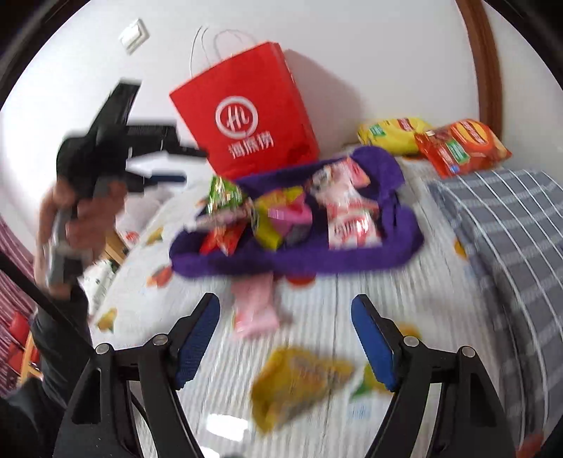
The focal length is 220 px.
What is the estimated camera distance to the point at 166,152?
186mm

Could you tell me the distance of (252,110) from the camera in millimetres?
341

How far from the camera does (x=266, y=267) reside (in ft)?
0.799

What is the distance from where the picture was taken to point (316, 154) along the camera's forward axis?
420 millimetres

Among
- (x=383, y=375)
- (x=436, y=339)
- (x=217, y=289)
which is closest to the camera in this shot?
(x=383, y=375)

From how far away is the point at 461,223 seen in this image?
0.182 metres

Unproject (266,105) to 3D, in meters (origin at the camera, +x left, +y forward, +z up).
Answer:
(0.034, 0.332, 0.240)

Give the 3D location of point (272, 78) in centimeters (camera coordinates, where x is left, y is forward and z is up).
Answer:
(2.3, 29.4, 27.4)

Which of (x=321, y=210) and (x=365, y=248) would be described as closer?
(x=365, y=248)

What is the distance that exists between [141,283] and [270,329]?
1.012 ft

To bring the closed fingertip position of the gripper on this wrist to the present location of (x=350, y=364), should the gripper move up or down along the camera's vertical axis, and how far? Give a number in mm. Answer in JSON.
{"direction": "down", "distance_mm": 69}

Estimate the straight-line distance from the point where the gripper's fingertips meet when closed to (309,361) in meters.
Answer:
0.085

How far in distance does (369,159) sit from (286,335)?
11.25 inches

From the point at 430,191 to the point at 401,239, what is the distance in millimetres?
135

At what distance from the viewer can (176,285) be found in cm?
30.9

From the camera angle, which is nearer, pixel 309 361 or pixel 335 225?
pixel 309 361

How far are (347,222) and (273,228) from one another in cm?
8.8

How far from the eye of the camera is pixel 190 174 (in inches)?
23.68

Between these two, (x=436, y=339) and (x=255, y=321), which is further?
(x=255, y=321)

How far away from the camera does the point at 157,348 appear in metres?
0.064

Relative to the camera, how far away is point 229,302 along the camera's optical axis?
0.825 ft

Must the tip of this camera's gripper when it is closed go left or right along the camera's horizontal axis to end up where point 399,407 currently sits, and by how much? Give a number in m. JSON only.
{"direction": "right", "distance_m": 0.031}

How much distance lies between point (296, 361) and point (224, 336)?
0.294ft

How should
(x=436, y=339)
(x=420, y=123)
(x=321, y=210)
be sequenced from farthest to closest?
(x=420, y=123)
(x=321, y=210)
(x=436, y=339)

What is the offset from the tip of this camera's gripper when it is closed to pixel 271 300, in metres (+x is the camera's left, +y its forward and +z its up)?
(0.017, 0.097, -0.029)

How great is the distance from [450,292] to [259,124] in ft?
1.289

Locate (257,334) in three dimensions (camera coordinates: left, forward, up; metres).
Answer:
(0.029, 0.208, -0.098)
